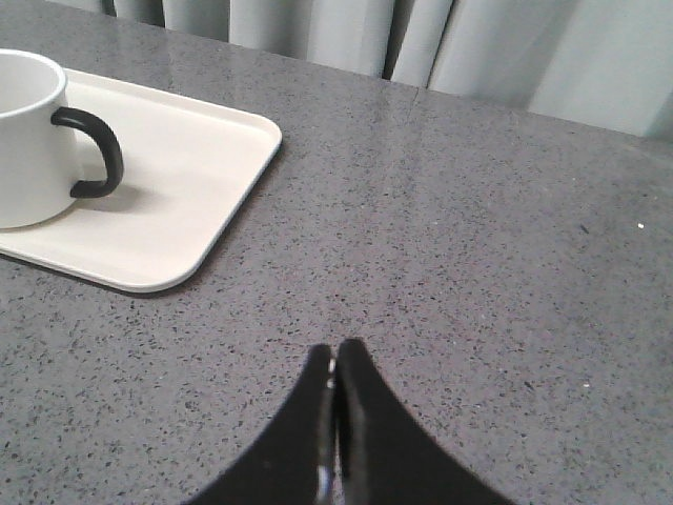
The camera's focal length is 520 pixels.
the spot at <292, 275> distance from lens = 35 cm
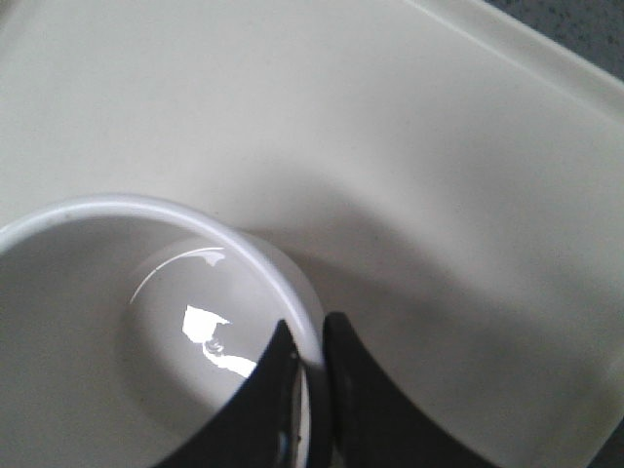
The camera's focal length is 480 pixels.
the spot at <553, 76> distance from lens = 19 cm
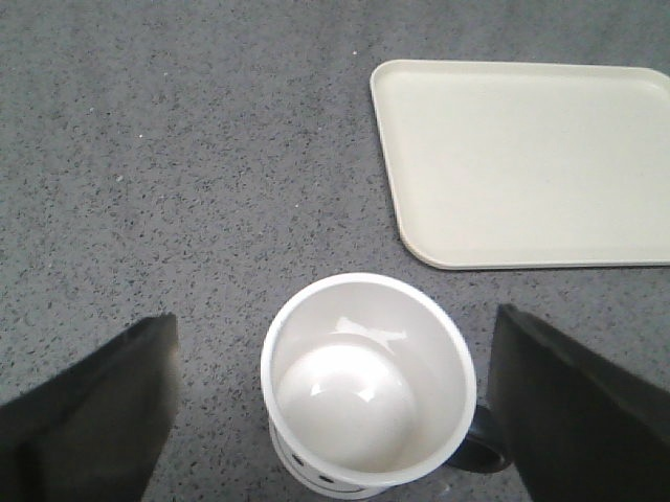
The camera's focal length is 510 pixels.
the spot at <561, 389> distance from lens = 8 cm
